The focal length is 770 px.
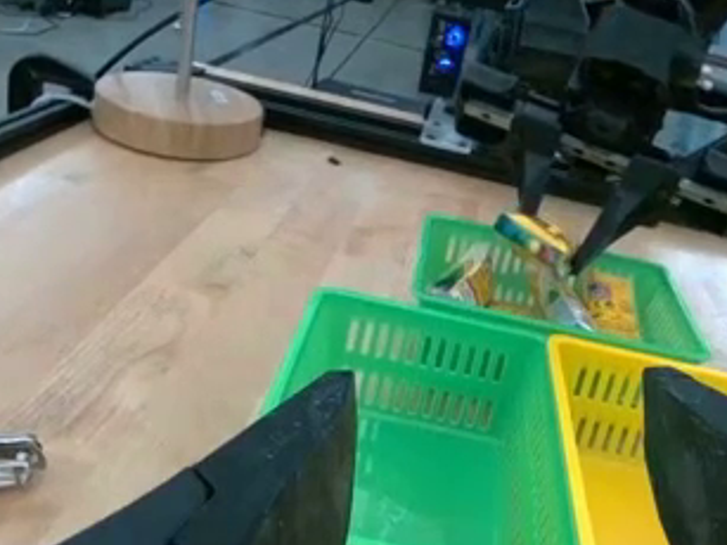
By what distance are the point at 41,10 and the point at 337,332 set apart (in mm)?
4265

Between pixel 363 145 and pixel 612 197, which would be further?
pixel 363 145

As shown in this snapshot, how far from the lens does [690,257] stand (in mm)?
643

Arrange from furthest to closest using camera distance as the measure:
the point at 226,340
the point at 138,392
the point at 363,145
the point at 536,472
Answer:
the point at 363,145, the point at 226,340, the point at 138,392, the point at 536,472

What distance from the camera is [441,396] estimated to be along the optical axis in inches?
14.83

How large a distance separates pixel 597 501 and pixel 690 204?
19.9 centimetres

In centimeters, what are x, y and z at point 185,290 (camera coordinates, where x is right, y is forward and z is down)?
(-10.1, 45.2, 1.0)

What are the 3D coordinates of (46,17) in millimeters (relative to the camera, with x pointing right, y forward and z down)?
(-1655, 4132, -1338)

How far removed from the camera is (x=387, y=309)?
358mm

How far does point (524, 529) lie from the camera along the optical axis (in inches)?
11.67

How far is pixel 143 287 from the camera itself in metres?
0.447

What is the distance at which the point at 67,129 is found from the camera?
2.151ft

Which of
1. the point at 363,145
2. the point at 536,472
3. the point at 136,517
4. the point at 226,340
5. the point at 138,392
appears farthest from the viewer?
the point at 363,145

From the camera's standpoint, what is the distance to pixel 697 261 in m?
0.634

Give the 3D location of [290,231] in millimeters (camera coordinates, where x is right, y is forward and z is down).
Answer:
(-50, 549, -29)

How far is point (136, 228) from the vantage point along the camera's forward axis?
511 millimetres

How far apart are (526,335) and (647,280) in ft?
0.452

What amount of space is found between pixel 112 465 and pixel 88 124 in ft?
1.406

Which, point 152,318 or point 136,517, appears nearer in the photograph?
point 136,517

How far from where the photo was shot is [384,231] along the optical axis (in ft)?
1.901

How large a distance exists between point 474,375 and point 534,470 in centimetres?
7.3

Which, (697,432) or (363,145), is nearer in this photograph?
(697,432)

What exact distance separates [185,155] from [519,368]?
0.377 meters
